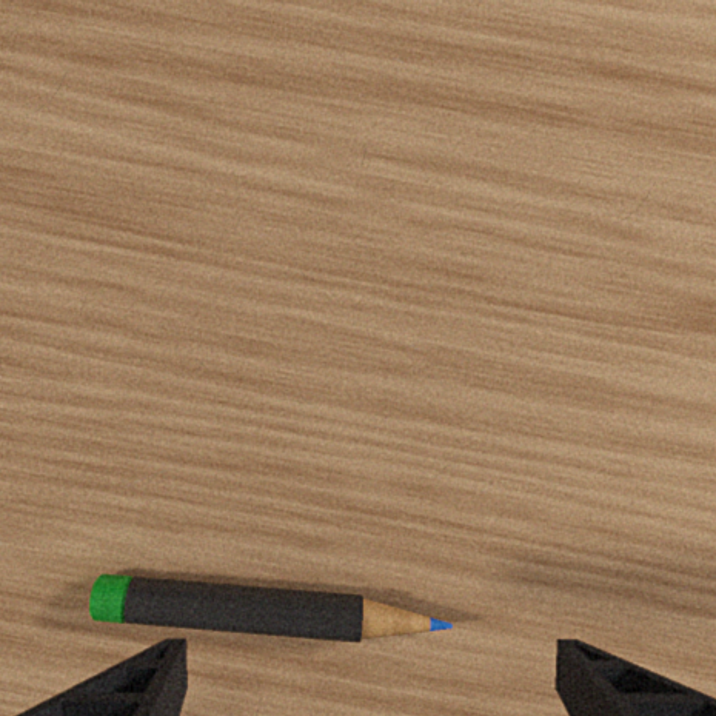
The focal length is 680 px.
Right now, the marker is 5.2 cm from the gripper tips.
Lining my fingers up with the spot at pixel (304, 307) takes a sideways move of 1.4 cm left.
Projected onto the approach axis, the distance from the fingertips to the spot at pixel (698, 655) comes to 5.3 cm.
